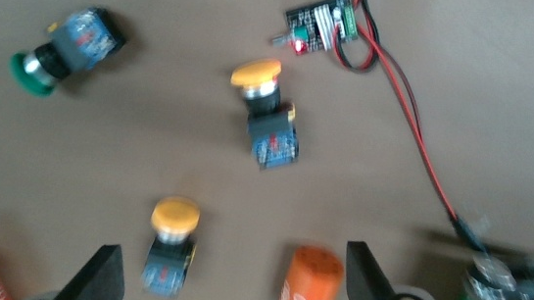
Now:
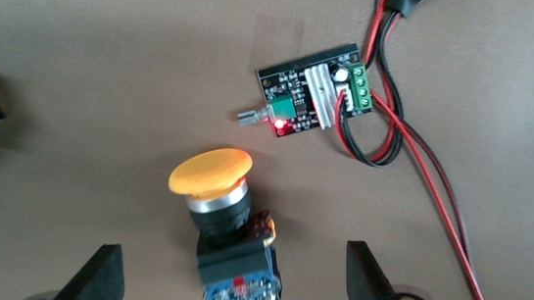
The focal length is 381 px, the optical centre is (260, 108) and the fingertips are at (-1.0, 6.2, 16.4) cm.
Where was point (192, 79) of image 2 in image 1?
[243, 17]
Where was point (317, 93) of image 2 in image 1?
[322, 26]
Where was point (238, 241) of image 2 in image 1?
[273, 113]
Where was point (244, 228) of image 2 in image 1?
[276, 109]
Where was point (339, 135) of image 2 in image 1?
[336, 54]
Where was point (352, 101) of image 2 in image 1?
[344, 31]
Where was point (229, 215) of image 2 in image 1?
[267, 100]
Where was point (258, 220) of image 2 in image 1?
[284, 106]
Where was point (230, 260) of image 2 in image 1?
[268, 124]
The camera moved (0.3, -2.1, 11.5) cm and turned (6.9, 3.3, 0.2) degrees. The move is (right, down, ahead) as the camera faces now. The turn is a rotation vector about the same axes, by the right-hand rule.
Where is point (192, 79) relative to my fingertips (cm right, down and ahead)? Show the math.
In image 1: (243, 17)
Lens distortion: small
Without the rotation = (243, 17) rotated by (-6.9, -3.3, -0.2) degrees = (221, 64)
Shift in x = 221 - 192 = 29 px
Pixels from centre = 221 - 260 = -39 px
Depth = (focal length · move right - pixels from centre · move ahead) / shift = (381 · 0.3 - (-39) · 11.5) / 29 = (114.3 - (-448.5)) / 29 = 562.8 / 29 = 19.4 cm
Right of the camera = (x - centre x) · depth / focal length = (192 - 260) · 19.4 / 381 = -3.5 cm
Down from the camera = (y - centre y) · depth / focal length = (79 - 108) · 19.4 / 381 = -1.5 cm
From the fingertips = (right, down, depth) - fingertips = (-3.5, -1.5, 19.4) - (-1.0, 6.2, 16.4) = (-2.5, -7.7, 3.0) cm
Between the fingers? no
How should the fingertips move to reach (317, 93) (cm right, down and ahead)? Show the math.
In image 1: (322, 26)
Lens distortion: small, but there's too little parallax to triangulate reliably
Depth ≈ 18.2 cm
Right of the camera = (x - centre x) · depth / focal length = (317 - 260) · 18.2 / 381 = 2.7 cm
Down from the camera = (y - centre y) · depth / focal length = (93 - 108) · 18.2 / 381 = -0.7 cm
From the fingertips = (right, down, depth) - fingertips = (2.7, -0.7, 18.2) - (-1.0, 6.2, 16.4) = (3.7, -6.9, 1.8) cm
Between the fingers? no
